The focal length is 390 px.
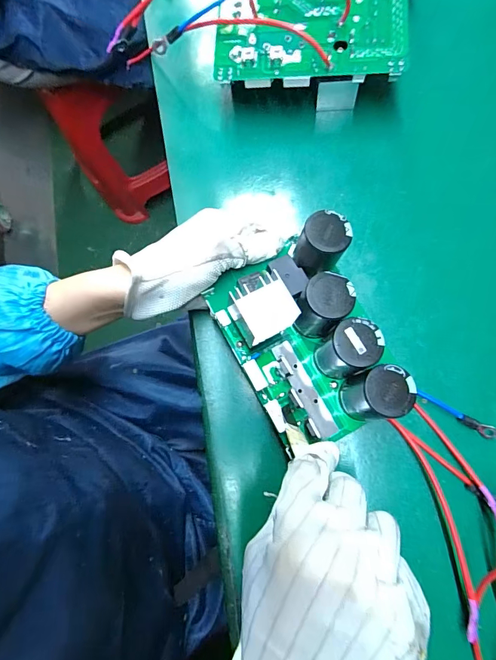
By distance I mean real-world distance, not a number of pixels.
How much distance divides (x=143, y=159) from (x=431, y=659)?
4.286 feet

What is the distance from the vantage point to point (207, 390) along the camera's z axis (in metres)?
0.33

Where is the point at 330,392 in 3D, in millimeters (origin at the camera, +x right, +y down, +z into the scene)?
(63, 48, 295)

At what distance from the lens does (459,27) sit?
37.5 cm

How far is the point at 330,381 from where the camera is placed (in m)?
0.30

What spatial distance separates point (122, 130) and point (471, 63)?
42.28 inches

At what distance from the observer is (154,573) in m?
0.29

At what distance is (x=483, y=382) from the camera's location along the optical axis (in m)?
0.32

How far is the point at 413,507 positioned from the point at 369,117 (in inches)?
13.56

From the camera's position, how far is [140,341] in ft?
1.55

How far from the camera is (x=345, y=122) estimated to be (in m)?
0.37

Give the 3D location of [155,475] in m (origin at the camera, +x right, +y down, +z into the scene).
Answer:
(-0.095, 0.149, 0.396)

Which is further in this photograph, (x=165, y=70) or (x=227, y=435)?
(x=165, y=70)

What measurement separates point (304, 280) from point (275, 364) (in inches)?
2.66

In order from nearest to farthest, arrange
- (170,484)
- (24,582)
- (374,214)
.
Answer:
(24,582) < (374,214) < (170,484)

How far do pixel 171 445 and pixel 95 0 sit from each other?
25.62 inches

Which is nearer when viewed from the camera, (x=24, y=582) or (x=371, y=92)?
(x=24, y=582)

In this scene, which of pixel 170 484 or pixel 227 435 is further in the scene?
pixel 170 484

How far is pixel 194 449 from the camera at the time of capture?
434 millimetres

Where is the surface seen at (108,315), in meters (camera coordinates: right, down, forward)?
(-0.112, -0.012, 0.310)

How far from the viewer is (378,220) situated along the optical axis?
344mm

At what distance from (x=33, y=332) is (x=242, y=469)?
19.7cm

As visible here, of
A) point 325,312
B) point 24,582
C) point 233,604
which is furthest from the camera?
point 233,604
